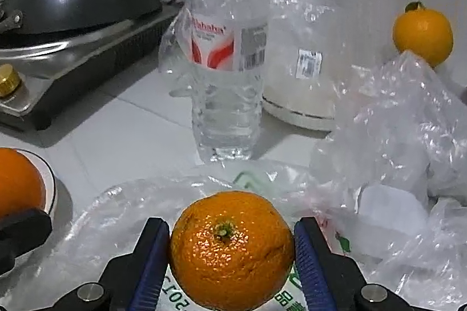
Could you tell me whether the larger orange at column 230, row 247 would fit into a gap 30 mm wide?

no

Which one's nearer, the stove or the larger orange at column 230, row 247?

the larger orange

